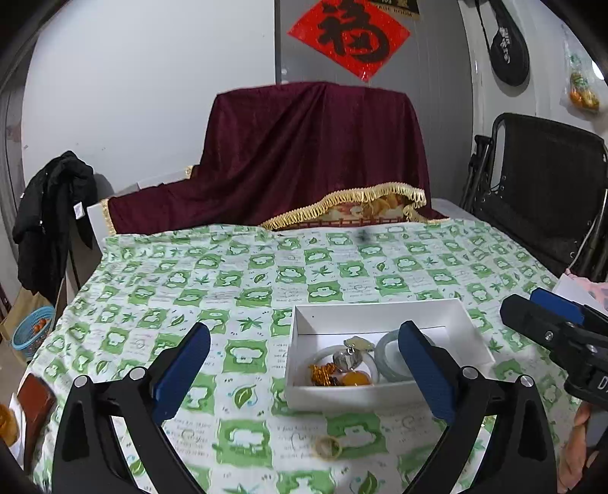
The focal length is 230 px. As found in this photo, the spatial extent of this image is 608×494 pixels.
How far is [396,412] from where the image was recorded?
160mm

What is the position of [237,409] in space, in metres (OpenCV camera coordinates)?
(-0.059, 0.131, 0.167)

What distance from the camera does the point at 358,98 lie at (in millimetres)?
362

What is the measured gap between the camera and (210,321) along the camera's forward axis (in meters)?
0.258

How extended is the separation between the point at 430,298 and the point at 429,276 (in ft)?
0.177

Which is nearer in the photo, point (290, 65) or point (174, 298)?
point (174, 298)

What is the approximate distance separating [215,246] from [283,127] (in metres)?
0.255

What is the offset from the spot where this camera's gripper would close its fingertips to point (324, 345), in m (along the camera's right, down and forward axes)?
(0.021, 0.057, 0.105)

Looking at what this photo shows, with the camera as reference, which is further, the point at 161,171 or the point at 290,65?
the point at 161,171

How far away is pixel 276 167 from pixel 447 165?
0.731 metres

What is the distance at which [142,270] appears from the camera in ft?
1.191

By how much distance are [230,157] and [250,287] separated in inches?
9.37

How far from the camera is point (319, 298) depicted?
29.4cm

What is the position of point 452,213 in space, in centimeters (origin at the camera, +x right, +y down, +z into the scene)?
(44.3, -13.5, 59.3)

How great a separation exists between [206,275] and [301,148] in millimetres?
281

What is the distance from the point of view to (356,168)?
1.382ft

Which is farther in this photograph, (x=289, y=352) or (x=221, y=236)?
(x=221, y=236)

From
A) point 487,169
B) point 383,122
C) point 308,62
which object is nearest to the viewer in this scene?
point 383,122

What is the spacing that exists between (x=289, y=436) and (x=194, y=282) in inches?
10.38

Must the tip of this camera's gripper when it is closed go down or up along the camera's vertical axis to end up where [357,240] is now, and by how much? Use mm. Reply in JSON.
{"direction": "up", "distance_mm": 67}

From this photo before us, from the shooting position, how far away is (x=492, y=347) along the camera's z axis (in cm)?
19.6

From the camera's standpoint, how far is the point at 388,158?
1.375ft

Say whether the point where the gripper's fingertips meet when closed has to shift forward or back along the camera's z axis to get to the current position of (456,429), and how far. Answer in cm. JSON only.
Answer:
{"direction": "back", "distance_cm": 9.0}

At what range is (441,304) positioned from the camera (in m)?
0.222

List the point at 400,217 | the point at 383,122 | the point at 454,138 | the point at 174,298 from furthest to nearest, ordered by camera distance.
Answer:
the point at 454,138
the point at 400,217
the point at 383,122
the point at 174,298

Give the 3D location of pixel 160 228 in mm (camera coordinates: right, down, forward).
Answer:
(-294, -61, 408)

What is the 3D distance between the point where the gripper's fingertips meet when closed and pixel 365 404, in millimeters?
102
